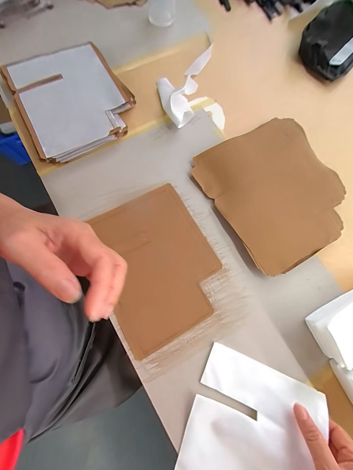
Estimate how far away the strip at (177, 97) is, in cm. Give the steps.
Endpoints: (210, 45), (185, 124)
True size ≈ 18.2 cm
Apparent size = sqrt((210 - 185)^2 + (124 - 45)^2) = 83 px
Focal length ≈ 180 px
Distance from the camera = focal length * true size / apparent size = 180 * 18.2 / 83 = 39.5 cm
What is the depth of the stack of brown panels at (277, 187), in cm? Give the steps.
Endpoints: (234, 137), (317, 252)
True size ≈ 27.1 cm
Apparent size = sqrt((317 - 234)^2 + (252 - 137)^2) = 142 px
Distance from the camera = focal length * true size / apparent size = 180 * 27.1 / 142 = 34.4 cm
